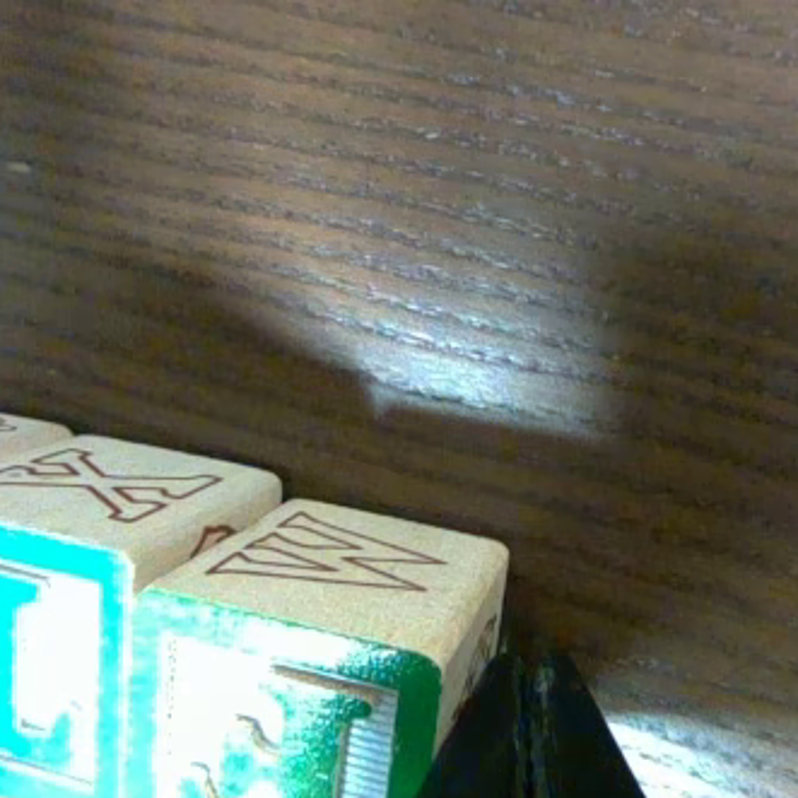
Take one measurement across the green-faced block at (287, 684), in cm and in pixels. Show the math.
Real span ~ 3.2 cm
Edge pixels: (132, 676), (467, 695)
Apparent span = sqrt((467 - 132)**2 + (695 - 676)**2) = 336 px
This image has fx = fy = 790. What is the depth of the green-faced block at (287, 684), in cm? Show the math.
Distance from the camera = focal length * real span / apparent span = 790 * 3.2 / 336 = 7.5 cm
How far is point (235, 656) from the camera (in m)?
0.073
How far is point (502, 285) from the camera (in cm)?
8.9
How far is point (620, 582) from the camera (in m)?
0.094
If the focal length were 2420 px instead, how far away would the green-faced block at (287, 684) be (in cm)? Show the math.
Distance from the camera = focal length * real span / apparent span = 2420 * 3.2 / 336 = 23.0 cm
